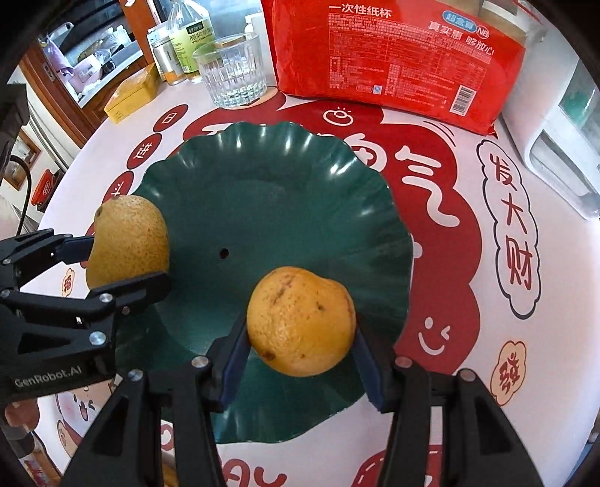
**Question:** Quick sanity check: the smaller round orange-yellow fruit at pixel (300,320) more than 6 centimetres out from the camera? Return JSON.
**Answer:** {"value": true}

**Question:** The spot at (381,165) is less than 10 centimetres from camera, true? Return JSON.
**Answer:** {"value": false}

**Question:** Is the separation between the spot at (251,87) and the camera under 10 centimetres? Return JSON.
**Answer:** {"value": false}

